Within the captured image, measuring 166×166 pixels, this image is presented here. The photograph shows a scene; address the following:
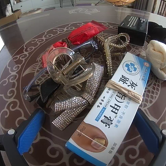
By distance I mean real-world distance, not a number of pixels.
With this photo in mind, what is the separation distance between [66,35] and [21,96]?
15.4 cm

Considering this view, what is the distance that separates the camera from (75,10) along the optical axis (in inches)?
12.53

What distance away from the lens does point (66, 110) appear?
9.5 centimetres

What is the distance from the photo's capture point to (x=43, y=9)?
1948 millimetres

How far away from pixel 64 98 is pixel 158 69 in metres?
0.125

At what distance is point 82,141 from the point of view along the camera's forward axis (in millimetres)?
77

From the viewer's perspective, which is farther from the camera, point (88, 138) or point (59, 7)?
point (59, 7)

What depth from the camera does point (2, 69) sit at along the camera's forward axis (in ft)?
0.534

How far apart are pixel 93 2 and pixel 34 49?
2.599 meters

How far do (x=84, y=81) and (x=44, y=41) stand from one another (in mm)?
154

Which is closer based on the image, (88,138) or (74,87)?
(88,138)

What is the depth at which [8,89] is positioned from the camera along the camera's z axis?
13.6 centimetres

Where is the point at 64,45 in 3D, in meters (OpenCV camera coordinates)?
(-0.028, -0.054, 0.146)

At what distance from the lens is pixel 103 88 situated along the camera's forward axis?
0.417 feet

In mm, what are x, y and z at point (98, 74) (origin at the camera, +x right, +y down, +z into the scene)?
(17, -9, 111)

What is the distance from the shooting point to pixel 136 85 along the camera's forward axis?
10.4 cm

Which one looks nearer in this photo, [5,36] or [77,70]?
[77,70]
